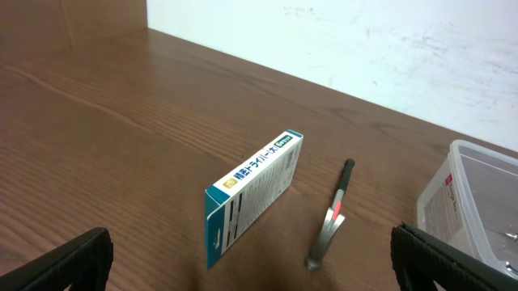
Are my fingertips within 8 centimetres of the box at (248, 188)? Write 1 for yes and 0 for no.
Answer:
0
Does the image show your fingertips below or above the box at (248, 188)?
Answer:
below
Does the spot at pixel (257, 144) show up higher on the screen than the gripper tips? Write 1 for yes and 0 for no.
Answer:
1
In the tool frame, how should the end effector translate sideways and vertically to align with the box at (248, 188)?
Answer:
left 1.0 centimetres, down 6.2 centimetres
